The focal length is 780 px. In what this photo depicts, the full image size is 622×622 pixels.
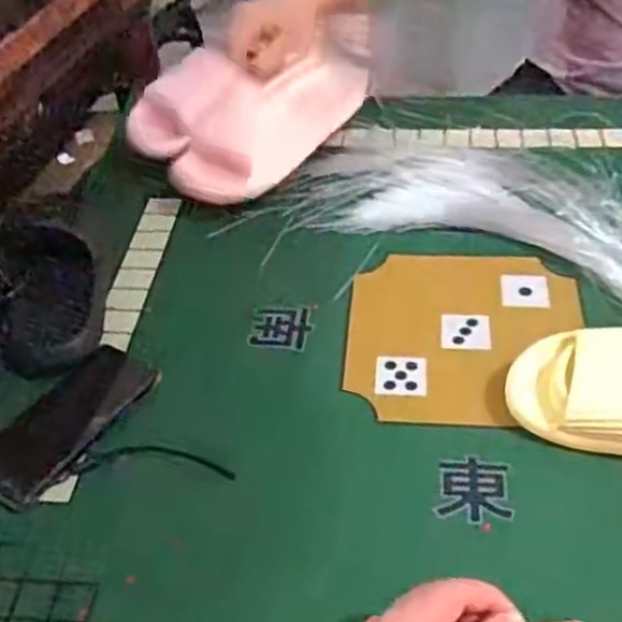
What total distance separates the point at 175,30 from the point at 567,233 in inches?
42.53

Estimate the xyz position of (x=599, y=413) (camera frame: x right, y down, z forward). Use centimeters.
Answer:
(21.9, 7.7, 57.8)

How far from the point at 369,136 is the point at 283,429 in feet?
1.555

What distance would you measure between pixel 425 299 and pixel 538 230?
143 millimetres

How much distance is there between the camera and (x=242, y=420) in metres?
0.641

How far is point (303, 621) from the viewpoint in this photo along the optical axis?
509 mm

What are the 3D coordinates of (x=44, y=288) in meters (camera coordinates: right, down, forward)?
(-0.251, -0.021, 0.742)

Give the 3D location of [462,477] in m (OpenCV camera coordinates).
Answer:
(0.117, 0.128, 0.591)

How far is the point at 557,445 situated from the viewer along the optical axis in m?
0.609

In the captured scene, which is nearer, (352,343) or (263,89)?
(352,343)

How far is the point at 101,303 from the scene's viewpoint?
2.485 ft

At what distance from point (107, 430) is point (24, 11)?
41.5cm

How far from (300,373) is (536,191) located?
0.338m

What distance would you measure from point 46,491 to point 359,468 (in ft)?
0.810

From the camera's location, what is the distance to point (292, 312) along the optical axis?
2.437 ft

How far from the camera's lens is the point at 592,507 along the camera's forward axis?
1.867ft

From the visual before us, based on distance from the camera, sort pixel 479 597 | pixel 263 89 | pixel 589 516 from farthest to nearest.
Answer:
pixel 263 89 → pixel 589 516 → pixel 479 597

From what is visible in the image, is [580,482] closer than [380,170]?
Yes

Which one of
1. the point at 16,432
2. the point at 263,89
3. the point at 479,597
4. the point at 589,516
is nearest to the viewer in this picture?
the point at 479,597

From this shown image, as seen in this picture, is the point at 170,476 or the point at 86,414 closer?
the point at 170,476

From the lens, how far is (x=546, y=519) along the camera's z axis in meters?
0.566

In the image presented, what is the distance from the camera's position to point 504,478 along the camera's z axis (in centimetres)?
59.2

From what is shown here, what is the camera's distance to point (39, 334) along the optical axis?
2.352 feet
